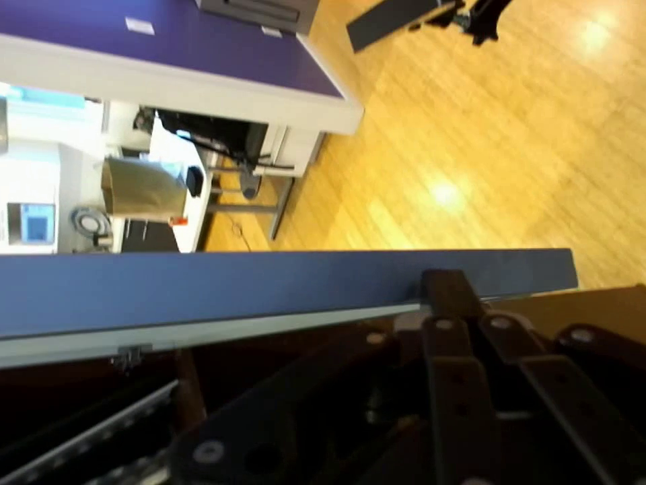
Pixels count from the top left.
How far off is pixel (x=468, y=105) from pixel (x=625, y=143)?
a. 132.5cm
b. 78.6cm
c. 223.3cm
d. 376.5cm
b. 78.6cm
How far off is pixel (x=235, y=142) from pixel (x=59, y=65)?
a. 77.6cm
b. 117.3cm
b. 117.3cm
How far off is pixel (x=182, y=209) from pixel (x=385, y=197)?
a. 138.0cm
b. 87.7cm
a. 138.0cm
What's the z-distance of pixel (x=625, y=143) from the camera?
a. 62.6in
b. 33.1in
a. 62.6in
